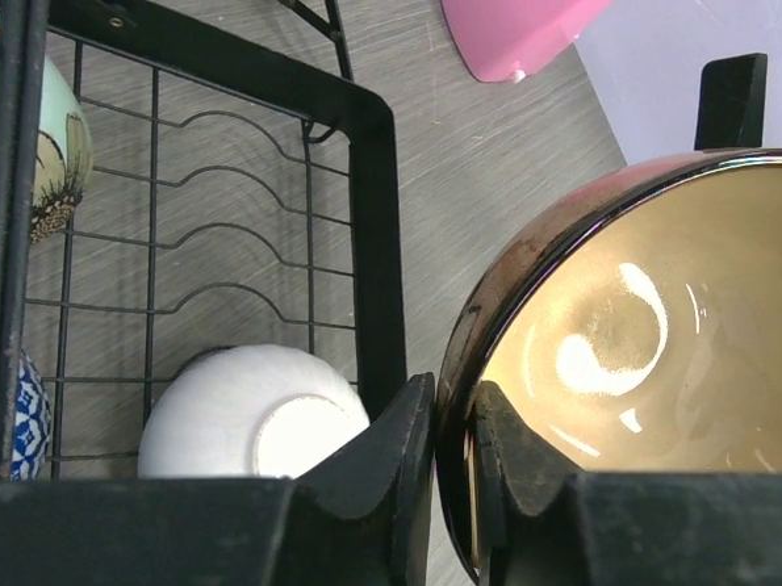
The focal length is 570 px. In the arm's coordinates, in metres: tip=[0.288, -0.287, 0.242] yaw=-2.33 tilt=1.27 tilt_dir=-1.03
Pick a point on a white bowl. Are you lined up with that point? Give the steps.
White bowl: pixel (258, 410)
Where the gripper would land if lowered straight down: (245, 428)
Offset right in the picture: about 0.006 m
Offset up in the picture: about 0.008 m
Picture right, in the arm's axes = (cos(yaw), sin(yaw)) = (cos(-2.33), sin(-2.33)) = (-0.688, -0.725)
Picture up, in the arm's axes = (-sin(yaw), cos(yaw)) = (0.725, -0.688)
Move = offset right * picture right + offset up * picture up = 0.006 * (-0.688, -0.725) + 0.008 * (0.725, -0.688) = (0.002, -0.010) m
Goal = tip + move = (0.288, -0.287) + (0.002, -0.010) = (0.290, -0.297) m
Length of the move = sqrt(0.002^2 + (-0.010)^2) = 0.010 m
Lined up (within 0.02 m)? 0.010 < 0.02, so yes
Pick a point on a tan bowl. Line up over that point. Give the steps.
Tan bowl: pixel (703, 322)
Where the gripper would land if lowered straight down: (245, 428)
Offset right in the picture: about 0.070 m
Offset up in the picture: about 0.022 m
Picture right, in the arm's axes = (cos(yaw), sin(yaw)) = (cos(-2.33), sin(-2.33)) = (-0.688, -0.725)
Picture up, in the arm's axes = (-sin(yaw), cos(yaw)) = (0.725, -0.688)
Move = offset right * picture right + offset up * picture up = 0.070 * (-0.688, -0.725) + 0.022 * (0.725, -0.688) = (-0.032, -0.066) m
Goal = tip + move = (0.288, -0.287) + (-0.032, -0.066) = (0.256, -0.353) m
Length of the move = sqrt((-0.032)^2 + (-0.066)^2) = 0.073 m
Lined up to begin with (within 0.02 m)? 0.073 >= 0.02, so no
